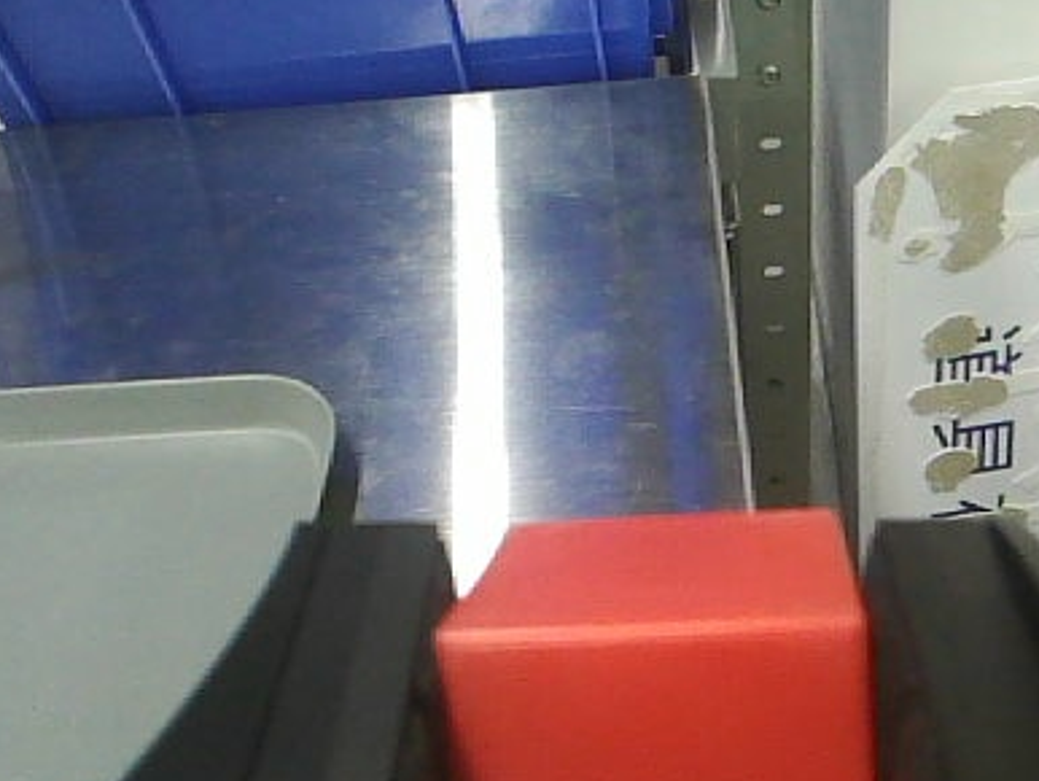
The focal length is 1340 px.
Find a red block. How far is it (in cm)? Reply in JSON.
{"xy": [660, 680], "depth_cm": 9.6}
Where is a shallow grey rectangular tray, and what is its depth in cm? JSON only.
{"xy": [30, 564], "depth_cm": 39.0}
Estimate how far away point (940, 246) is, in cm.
89.2
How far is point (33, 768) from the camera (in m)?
0.338
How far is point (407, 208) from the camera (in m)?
0.521
